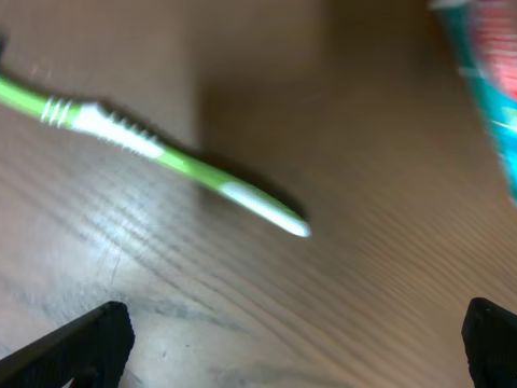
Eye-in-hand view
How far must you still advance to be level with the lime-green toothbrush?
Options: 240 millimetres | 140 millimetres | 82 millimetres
82 millimetres
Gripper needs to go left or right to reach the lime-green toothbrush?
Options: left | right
left
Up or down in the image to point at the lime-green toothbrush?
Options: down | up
up
